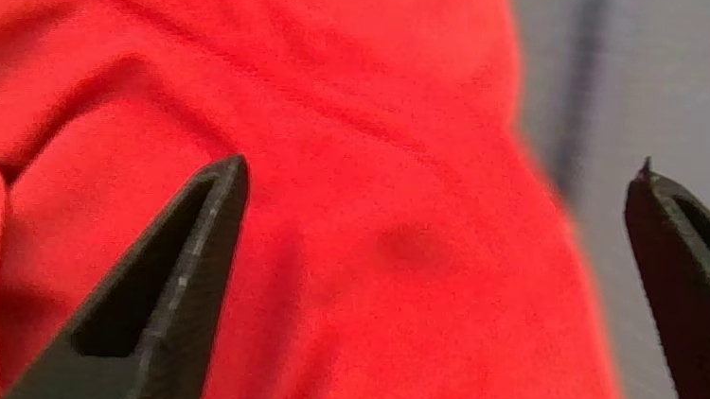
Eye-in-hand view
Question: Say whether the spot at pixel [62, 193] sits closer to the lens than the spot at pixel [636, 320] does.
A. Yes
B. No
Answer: A

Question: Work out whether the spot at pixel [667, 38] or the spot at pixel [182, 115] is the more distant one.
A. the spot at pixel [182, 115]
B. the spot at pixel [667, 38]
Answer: B

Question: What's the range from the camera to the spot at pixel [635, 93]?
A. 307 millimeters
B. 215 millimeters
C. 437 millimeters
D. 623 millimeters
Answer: B

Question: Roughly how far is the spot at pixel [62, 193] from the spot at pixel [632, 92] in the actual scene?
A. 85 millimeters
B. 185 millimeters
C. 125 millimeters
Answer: B

